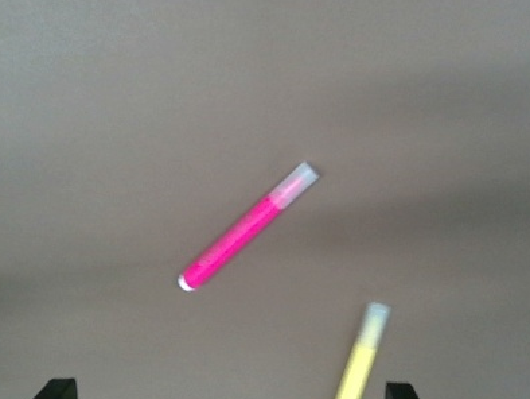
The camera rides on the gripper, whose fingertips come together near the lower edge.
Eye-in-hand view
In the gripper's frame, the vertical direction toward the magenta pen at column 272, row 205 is up.
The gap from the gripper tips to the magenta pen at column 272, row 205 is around 22.4 centimeters.
